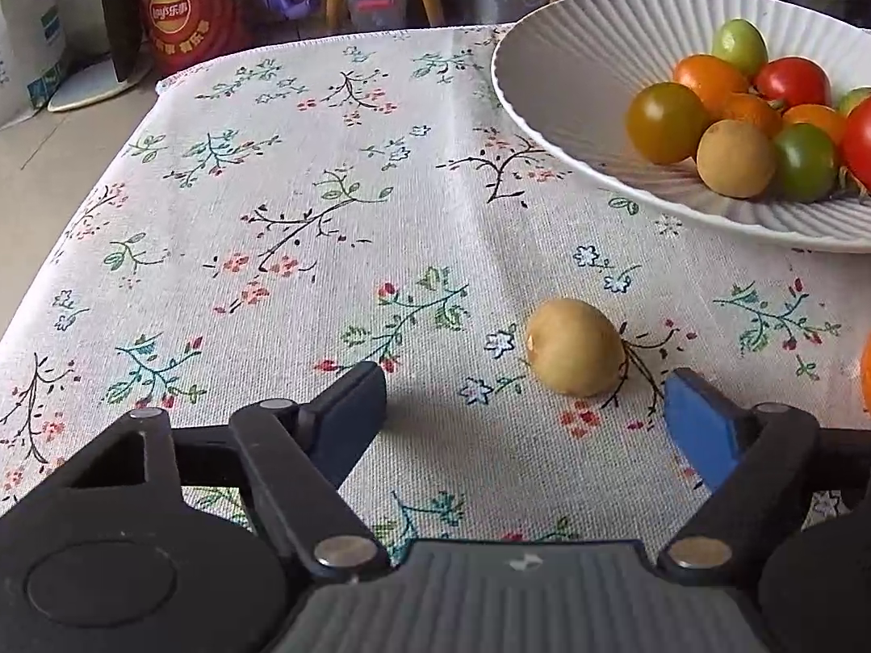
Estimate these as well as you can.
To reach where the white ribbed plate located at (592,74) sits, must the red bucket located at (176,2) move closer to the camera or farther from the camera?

Closer.

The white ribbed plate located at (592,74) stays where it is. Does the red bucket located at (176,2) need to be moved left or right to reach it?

Right.

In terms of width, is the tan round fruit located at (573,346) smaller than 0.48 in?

No.

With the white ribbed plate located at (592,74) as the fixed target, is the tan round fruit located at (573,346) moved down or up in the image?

Up.

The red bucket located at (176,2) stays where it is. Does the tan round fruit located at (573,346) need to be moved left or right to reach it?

Left.

